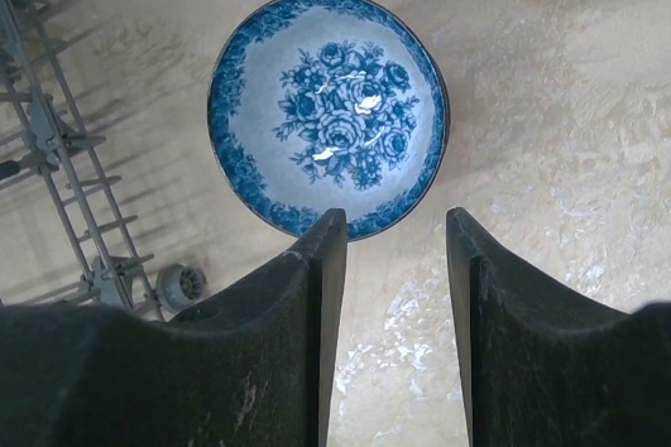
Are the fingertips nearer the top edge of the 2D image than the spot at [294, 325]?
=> yes
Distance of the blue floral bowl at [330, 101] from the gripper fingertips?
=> about 14.2 centimeters
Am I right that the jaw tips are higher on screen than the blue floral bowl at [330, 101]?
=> no
